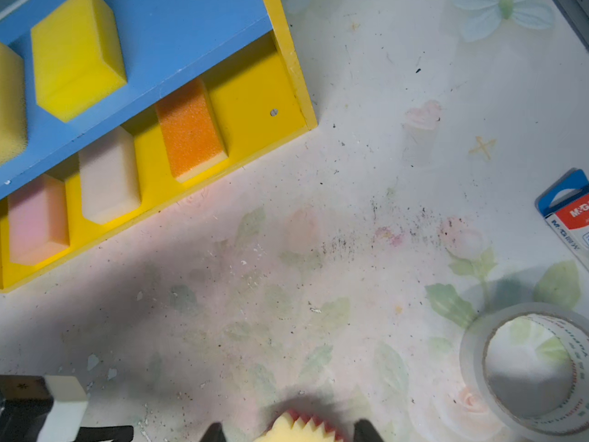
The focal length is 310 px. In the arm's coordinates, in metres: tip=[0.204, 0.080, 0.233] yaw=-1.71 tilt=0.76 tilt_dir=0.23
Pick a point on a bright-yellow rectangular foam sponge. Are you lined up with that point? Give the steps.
Bright-yellow rectangular foam sponge: at (77, 50)
Spot straight below the gripper: (357, 368)
Offset right in the image ≈ -0.189 m
Offset up in the image ≈ 0.238 m
Image right, in the arm's axes = (cos(yaw), sin(yaw)) = (cos(-1.71), sin(-1.71)) = (-0.139, -0.990)
Image up, in the arm's axes = (-sin(yaw), cos(yaw)) = (0.990, -0.139)
Move = offset right × image right + offset up × image up = -0.189 × (-0.139, -0.990) + 0.238 × (0.990, -0.139) = (0.262, 0.154) m
New position = tip + move = (0.204, 0.080) + (0.262, 0.154) = (0.466, 0.234) m
Length of the move = √(0.262² + 0.154²) = 0.304 m
Lined up (within 0.02 m)? 0.304 ≥ 0.02, so no
